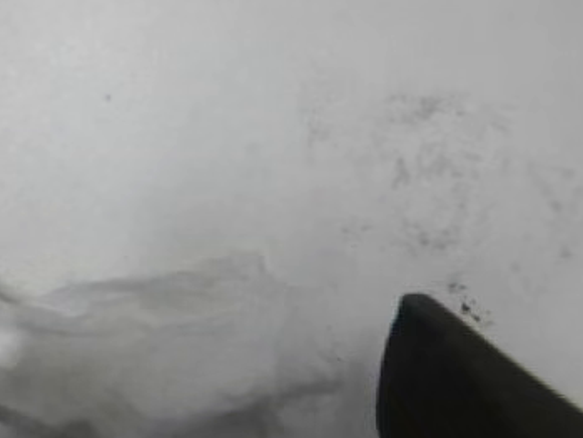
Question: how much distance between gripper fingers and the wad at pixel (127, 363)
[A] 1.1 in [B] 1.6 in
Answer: [B] 1.6 in

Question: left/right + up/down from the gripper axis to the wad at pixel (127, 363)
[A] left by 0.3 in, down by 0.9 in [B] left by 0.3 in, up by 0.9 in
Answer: [A] left by 0.3 in, down by 0.9 in

